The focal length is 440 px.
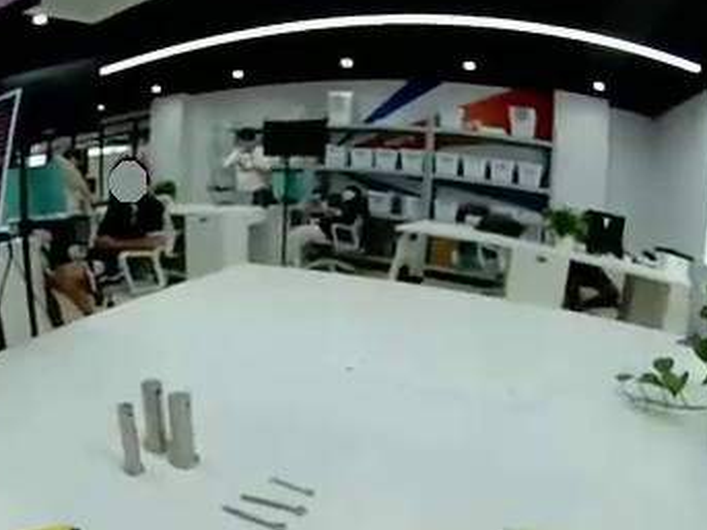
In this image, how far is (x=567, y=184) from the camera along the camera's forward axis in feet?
16.410

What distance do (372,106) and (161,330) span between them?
18.514 ft

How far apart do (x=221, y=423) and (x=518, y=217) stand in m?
5.371

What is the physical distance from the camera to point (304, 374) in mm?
531

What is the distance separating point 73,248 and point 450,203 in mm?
4375

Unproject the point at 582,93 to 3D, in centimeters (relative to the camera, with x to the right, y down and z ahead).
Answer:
(311.3, -236.4, 493.3)

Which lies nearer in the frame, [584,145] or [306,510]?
[306,510]

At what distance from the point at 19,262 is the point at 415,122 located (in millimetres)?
4988

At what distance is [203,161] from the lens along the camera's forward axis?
19.510ft

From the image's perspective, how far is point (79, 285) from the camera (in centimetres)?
197.1

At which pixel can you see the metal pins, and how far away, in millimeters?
(155,425), 328 millimeters

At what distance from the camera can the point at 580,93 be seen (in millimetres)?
4940

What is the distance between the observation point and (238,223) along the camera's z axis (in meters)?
3.808

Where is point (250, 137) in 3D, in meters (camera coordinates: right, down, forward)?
(-1.358, -1.820, 5.812)

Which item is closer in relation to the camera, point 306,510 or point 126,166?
point 306,510

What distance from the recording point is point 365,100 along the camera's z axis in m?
5.757

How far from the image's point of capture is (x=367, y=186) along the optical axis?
5705mm

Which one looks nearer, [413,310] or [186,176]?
[413,310]
